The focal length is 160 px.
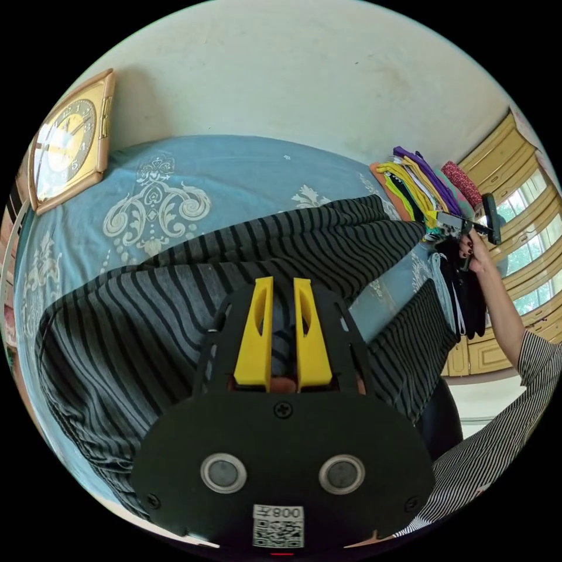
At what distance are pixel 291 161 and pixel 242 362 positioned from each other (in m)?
0.54

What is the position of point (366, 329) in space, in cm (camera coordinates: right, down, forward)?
(17.2, 8.9, 31.1)

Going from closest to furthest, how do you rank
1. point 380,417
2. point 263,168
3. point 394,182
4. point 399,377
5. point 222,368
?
point 380,417, point 222,368, point 399,377, point 263,168, point 394,182

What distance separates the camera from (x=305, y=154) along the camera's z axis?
0.46 meters

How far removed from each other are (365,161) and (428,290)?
2.239 ft

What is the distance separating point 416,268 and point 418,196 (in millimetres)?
300

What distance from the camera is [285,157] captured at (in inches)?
16.27

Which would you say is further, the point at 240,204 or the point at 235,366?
the point at 240,204

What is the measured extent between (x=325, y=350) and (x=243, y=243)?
0.750ft

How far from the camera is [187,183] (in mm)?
278

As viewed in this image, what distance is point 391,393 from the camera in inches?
9.87

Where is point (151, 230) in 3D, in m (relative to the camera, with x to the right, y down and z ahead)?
(-0.233, -0.099, 0.226)

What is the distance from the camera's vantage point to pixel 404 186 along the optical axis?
0.50m

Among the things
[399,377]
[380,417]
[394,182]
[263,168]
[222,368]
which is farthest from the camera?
[394,182]

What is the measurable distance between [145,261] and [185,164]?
0.27 meters

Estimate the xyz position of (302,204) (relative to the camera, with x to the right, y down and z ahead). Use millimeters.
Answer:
(46, -192, 360)

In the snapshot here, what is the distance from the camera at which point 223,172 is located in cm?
31.6

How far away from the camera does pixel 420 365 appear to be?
1.024ft

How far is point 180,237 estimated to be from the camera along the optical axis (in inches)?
9.47

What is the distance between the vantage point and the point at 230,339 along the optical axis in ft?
0.25

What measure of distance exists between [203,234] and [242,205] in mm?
107

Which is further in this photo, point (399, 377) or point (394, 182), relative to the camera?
point (394, 182)

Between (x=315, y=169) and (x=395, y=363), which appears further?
(x=315, y=169)
